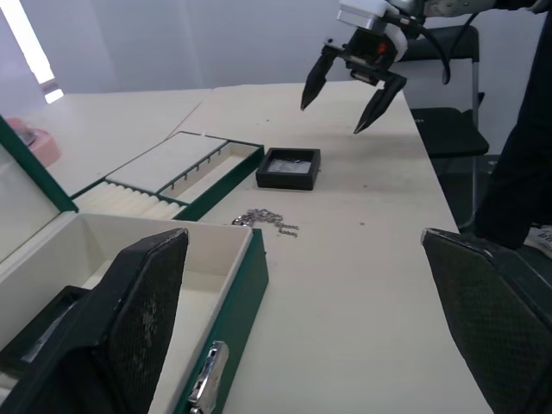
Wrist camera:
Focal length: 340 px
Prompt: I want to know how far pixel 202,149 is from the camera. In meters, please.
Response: The camera is 0.466 m from pixel 202,149.

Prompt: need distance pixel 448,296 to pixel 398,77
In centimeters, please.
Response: Straight line: 35.0 cm.

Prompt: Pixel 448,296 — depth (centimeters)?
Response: The depth is 8.6 cm.

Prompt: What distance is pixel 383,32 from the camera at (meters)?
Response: Looks like 0.354 m.

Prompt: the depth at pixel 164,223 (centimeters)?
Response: Close to 26.8 cm.

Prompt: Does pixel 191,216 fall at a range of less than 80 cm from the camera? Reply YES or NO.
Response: YES

